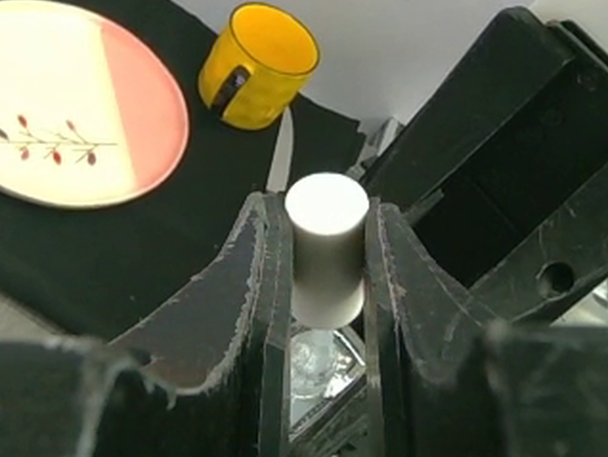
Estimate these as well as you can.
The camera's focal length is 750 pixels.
**If the plate at <44, 100> were dragged vertically to the bottom of the photo, would the bottom-right quarter contain it?**
No

**Which would take more wrapping paper to cover completely, the yellow cup or the plate at <44, 100>?**
The plate

